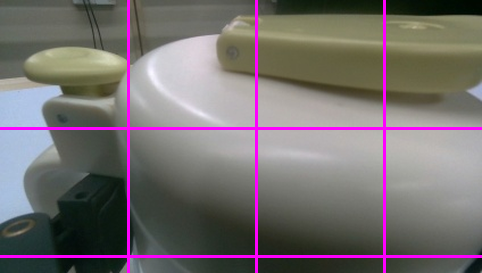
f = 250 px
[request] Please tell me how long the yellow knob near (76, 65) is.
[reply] It's about 2.0 cm long.
